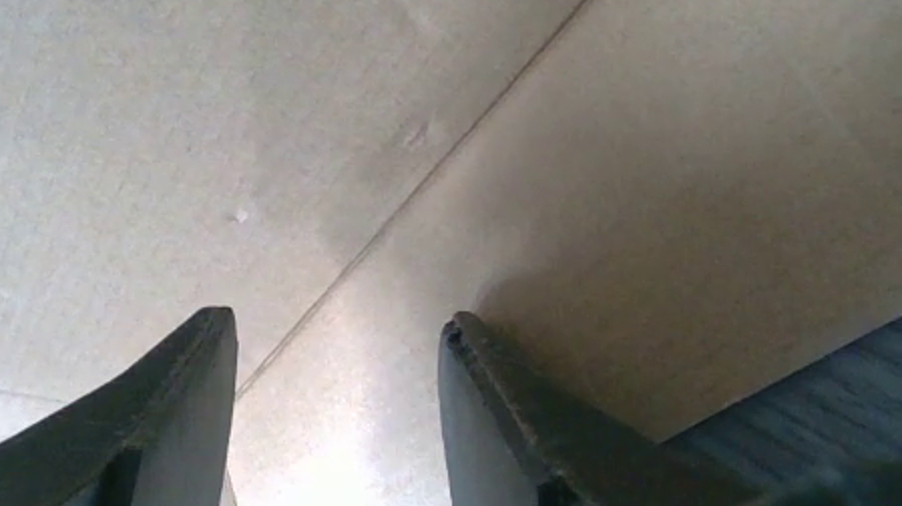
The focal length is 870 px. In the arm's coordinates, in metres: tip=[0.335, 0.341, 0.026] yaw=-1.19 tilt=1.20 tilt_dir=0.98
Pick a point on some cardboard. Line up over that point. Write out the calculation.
Cardboard: pixel (878, 69)
Going straight down, the gripper lands at: (418, 323)
Gap right in the picture ~ 0.079 m
Gap up in the picture ~ 0.035 m
Picture right, in the arm's axes = (cos(yaw), sin(yaw)) = (cos(-1.19), sin(-1.19)) = (0.372, -0.928)
Picture up, in the arm's axes = (-sin(yaw), cos(yaw)) = (0.928, 0.372)
Move = gap right * picture right + gap up * picture up = 0.079 * (0.372, -0.928) + 0.035 * (0.928, 0.372) = (0.062, -0.060) m
Target = tip + move = (0.335, 0.341) + (0.062, -0.060) = (0.397, 0.281) m
Distance to move = sqrt(0.062**2 + (-0.060)**2) = 0.086 m
Lined up before the move (within 0.02 m)? 0.086 >= 0.02, so no
